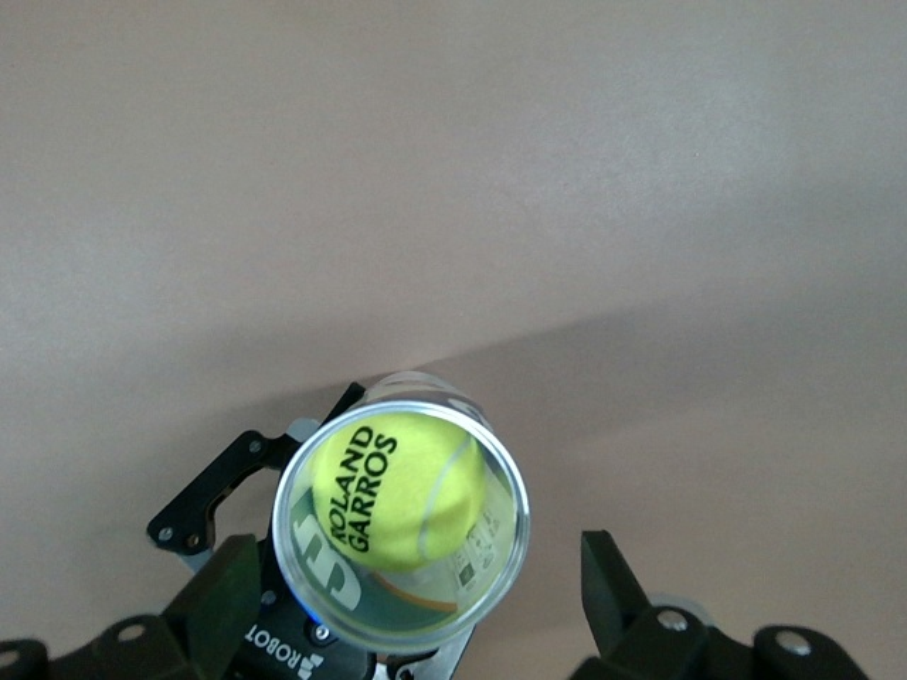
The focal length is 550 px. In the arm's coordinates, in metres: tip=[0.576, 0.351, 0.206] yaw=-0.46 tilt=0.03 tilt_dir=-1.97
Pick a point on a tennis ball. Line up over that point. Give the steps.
Tennis ball: at (398, 478)
Spot straight below the gripper: (423, 517)
Error right in the picture ~ -0.008 m
Error up in the picture ~ 0.014 m
Picture right, in the arm's axes = (cos(yaw), sin(yaw)) = (cos(-0.46), sin(-0.46)) = (0.896, -0.444)
Picture up, in the arm's axes = (-sin(yaw), cos(yaw)) = (0.444, 0.896)
Move = error right * picture right + error up * picture up = -0.008 * (0.896, -0.444) + 0.014 * (0.444, 0.896) = (-0.001, 0.016) m
Target = tip + move = (0.576, 0.351) + (-0.001, 0.016) = (0.575, 0.367) m
Length of the move = sqrt((-0.001)**2 + 0.016**2) = 0.016 m
Lined up to begin with (within 0.02 m)? 0.016 < 0.02, so yes
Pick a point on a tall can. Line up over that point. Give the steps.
Tall can: at (389, 612)
Spot straight below the gripper: (423, 517)
Error right in the picture ~ -0.012 m
Error up in the picture ~ -0.032 m
Picture right, in the arm's axes = (cos(yaw), sin(yaw)) = (cos(-0.46), sin(-0.46)) = (0.896, -0.444)
Picture up, in the arm's axes = (-sin(yaw), cos(yaw)) = (0.444, 0.896)
Move = error right * picture right + error up * picture up = -0.012 * (0.896, -0.444) + (-0.032) * (0.444, 0.896) = (-0.025, -0.023) m
Target = tip + move = (0.576, 0.351) + (-0.025, -0.023) = (0.551, 0.328) m
Length of the move = sqrt((-0.025)**2 + (-0.023)**2) = 0.034 m
Lined up to begin with (within 0.02 m)? 0.034 >= 0.02, so no
